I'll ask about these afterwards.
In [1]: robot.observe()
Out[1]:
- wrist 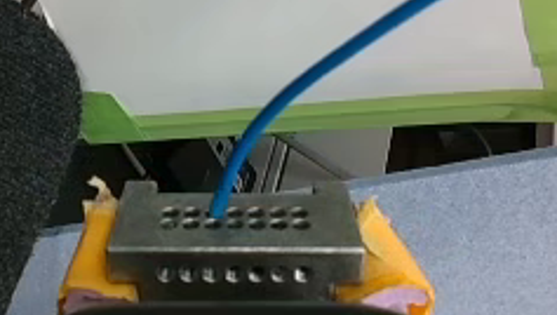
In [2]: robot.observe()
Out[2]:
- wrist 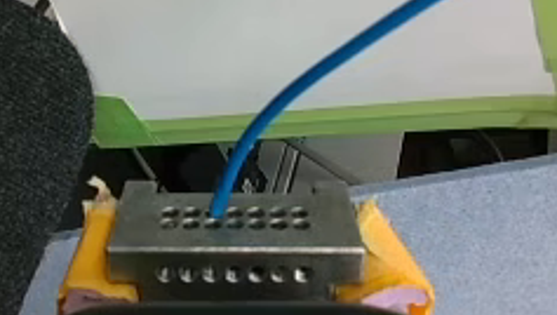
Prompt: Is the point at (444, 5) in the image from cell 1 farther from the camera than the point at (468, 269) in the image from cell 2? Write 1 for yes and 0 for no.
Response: 0

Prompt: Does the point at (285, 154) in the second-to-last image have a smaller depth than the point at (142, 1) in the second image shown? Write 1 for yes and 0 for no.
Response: 0

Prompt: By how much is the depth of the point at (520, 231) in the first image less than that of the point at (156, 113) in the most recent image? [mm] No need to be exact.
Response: 60 millimetres

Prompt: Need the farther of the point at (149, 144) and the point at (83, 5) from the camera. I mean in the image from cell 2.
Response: The point at (149, 144)

